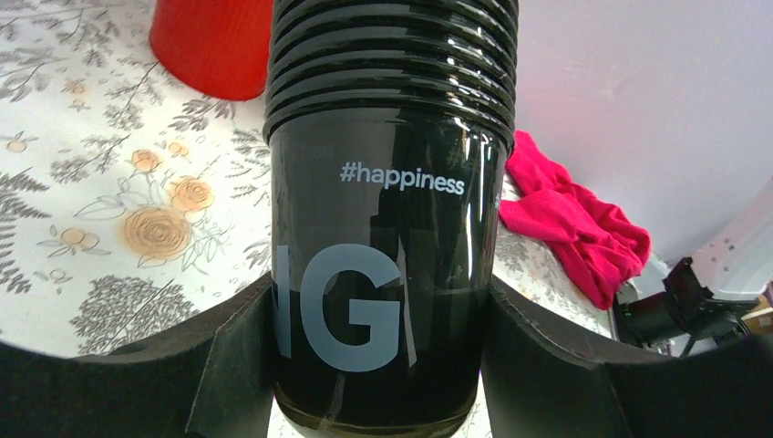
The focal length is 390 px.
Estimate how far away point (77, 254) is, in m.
0.221
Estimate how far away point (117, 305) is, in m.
0.219
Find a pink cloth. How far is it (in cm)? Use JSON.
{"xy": [559, 214], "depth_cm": 55.6}
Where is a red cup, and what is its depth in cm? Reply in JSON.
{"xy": [211, 36], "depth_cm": 30.3}
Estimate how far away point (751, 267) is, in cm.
42.9
